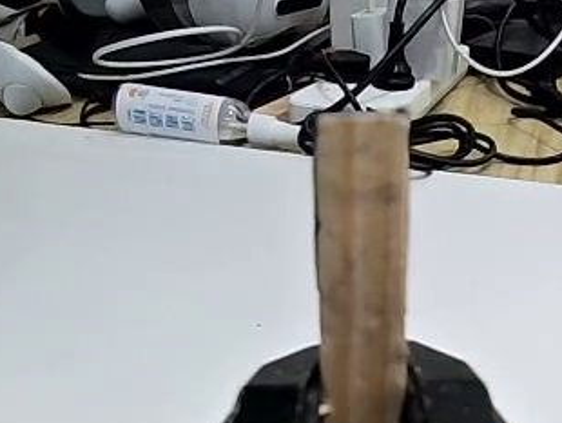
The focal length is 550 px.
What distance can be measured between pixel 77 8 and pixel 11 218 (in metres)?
0.367

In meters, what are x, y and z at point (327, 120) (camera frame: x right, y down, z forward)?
(0.006, -0.012, 0.076)

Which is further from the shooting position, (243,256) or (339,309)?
(243,256)

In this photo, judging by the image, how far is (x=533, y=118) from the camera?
1.569 ft

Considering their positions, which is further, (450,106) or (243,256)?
(450,106)

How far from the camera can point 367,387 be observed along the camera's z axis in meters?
0.072

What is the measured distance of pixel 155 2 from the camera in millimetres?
577

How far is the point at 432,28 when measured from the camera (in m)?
0.467

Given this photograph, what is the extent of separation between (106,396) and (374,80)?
1.136 ft

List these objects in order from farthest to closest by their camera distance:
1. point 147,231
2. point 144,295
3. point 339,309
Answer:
point 147,231
point 144,295
point 339,309

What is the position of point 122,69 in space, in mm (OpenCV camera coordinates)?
(-137, -120, 552)

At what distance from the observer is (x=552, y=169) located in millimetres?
395

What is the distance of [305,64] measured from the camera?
57.1 cm

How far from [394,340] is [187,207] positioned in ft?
0.974

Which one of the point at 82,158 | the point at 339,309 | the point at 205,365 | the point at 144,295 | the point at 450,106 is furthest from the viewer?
the point at 450,106

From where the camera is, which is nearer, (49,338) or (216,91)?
(49,338)

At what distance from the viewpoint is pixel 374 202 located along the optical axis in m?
0.074

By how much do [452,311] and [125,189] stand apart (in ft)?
0.761

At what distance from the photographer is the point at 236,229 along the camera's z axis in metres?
0.331

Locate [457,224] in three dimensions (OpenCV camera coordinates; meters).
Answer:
(0.104, 0.006, 0.318)

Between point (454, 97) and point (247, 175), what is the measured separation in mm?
247

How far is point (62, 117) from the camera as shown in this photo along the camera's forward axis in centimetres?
53.5

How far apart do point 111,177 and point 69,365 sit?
0.183 m
